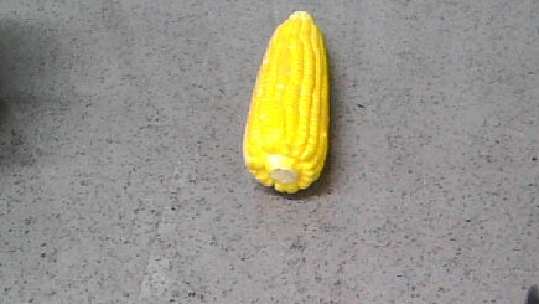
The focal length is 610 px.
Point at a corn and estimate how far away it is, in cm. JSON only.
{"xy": [285, 143], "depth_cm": 35.7}
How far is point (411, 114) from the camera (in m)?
0.440
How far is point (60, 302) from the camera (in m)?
0.334
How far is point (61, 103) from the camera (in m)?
0.449
